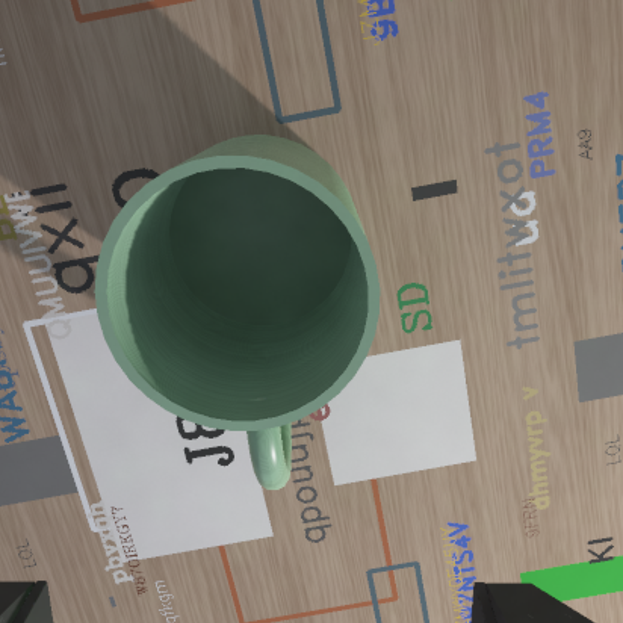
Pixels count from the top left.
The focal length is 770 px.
(1) What lateral offset do the fingertips have to make up to be aligned with the surface at (88, 557) in m? A rough figure will do.
Solution: 0.10 meters to the left.
(2) Relative to where the hand is now, is the mug located at (241, 292) left or right?
Solution: Left.
